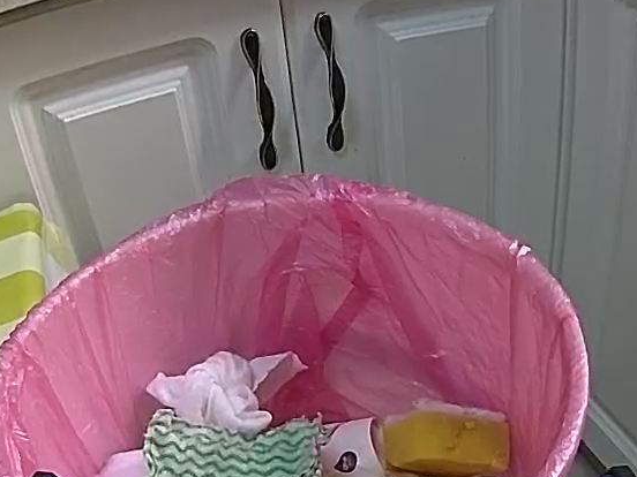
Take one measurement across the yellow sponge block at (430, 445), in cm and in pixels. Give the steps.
Real size ≈ 6.3 cm
Edges: (381, 445), (510, 445)
Size in the image = 510 − 381 = 129 px
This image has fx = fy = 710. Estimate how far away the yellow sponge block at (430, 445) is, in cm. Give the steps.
Depth = focal length × real size / size in the image = 710 × 6.3 / 129 = 34.7 cm
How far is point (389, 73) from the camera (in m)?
0.62
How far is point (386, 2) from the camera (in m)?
0.58
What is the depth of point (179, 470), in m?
0.31
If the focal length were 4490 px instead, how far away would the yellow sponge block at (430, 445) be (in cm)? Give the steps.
Depth = focal length × real size / size in the image = 4490 × 6.3 / 129 = 219.3 cm
